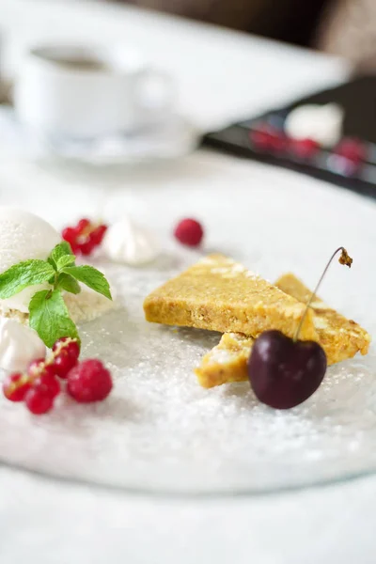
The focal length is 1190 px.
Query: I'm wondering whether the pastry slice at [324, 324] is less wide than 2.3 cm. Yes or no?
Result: no
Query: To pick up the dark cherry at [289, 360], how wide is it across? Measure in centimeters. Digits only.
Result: 2.6
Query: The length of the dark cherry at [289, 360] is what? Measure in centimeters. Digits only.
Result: 5.9
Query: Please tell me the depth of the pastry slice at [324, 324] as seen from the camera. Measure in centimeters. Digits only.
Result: 44.7
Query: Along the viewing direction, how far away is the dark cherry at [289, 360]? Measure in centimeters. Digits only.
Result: 40.2
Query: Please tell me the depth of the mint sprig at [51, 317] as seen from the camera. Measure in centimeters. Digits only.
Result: 43.6
